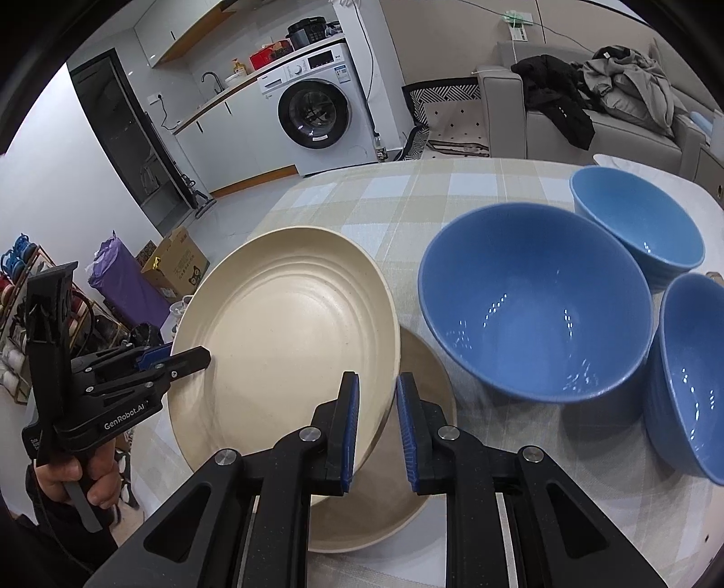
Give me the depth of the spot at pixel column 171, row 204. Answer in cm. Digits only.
285.4
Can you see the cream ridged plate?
yes
